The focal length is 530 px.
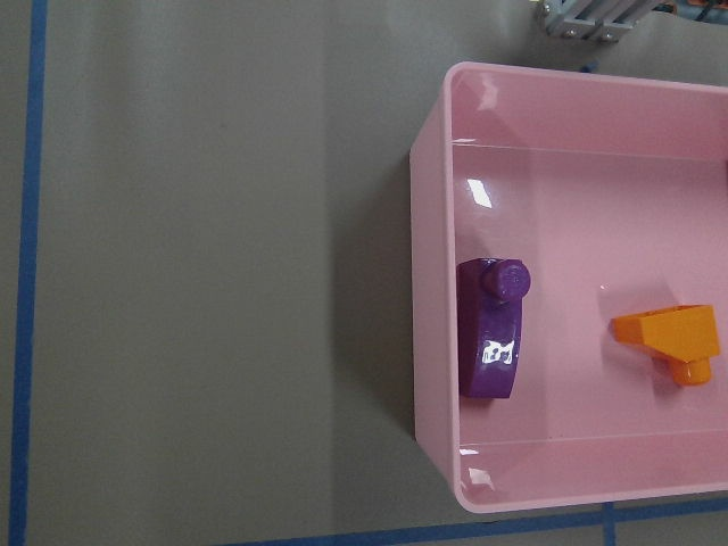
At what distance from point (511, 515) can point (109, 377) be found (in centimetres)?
29.2

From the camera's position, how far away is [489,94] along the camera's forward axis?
0.323 meters

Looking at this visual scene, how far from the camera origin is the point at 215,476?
1.133 feet

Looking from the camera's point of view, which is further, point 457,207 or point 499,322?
point 457,207

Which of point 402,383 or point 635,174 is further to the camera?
point 635,174

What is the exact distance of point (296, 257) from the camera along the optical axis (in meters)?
0.368

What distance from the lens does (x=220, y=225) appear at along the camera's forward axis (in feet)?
1.184

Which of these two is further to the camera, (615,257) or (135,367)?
(615,257)

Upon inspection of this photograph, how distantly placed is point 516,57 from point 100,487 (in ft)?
1.398

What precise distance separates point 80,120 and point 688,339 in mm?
451

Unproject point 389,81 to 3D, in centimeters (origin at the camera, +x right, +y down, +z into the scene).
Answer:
(1.9, -14.5, 39.4)

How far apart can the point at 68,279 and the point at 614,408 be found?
1.304 ft

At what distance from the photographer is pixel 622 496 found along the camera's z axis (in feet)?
0.950

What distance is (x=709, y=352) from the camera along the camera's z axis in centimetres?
38.6

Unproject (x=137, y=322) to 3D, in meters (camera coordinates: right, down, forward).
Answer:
(-0.148, 0.030, 0.345)

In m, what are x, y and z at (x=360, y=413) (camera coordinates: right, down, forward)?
(-0.003, 0.095, 0.366)

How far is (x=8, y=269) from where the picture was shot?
33.4 cm

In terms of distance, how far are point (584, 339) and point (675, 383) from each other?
85 millimetres

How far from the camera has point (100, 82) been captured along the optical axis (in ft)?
1.164

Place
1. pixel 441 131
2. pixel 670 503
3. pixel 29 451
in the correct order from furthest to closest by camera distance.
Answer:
pixel 670 503 → pixel 29 451 → pixel 441 131

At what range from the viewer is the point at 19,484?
0.324 m

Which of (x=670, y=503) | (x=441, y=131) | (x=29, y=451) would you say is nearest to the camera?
(x=441, y=131)

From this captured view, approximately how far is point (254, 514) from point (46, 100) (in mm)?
305
